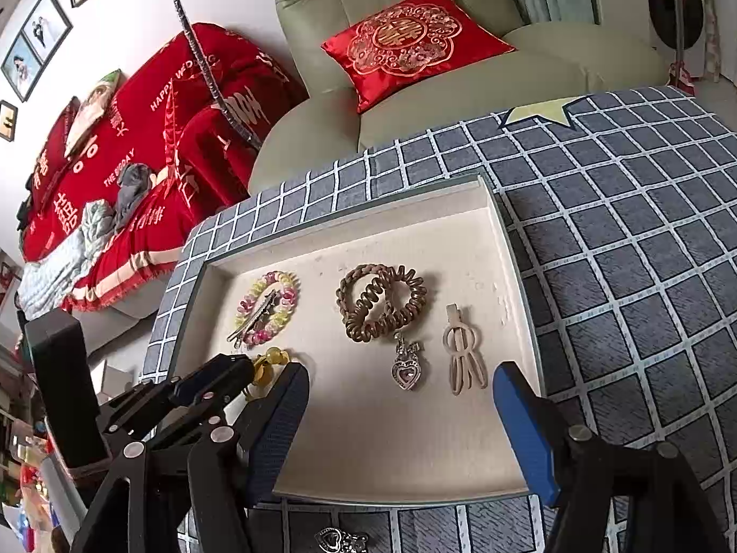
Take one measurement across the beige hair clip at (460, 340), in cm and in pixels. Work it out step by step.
True size ≈ 5.3 cm
Edges: (453, 303), (470, 387)
Apparent size = √((470 − 453)² + (387 − 303)²) = 86 px
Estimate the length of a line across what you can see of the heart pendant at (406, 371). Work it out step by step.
True size ≈ 3.0 cm
Edges: (406, 390), (407, 342)
Apparent size = √((407 − 406)² + (390 − 342)²) = 48 px
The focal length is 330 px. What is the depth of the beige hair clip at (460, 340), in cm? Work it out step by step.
Distance = focal length × true size / apparent size = 330 × 5.3 / 86 = 20.3 cm
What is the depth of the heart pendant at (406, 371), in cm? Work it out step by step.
Distance = focal length × true size / apparent size = 330 × 3.0 / 48 = 20.6 cm
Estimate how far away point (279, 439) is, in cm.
8.6
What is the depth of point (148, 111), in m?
1.01
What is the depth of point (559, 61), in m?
0.52
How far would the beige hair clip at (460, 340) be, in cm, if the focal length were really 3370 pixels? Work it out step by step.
Distance = focal length × true size / apparent size = 3370 × 5.3 / 86 = 207.7 cm
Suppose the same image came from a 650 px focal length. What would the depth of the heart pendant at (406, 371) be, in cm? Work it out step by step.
Distance = focal length × true size / apparent size = 650 × 3.0 / 48 = 40.6 cm
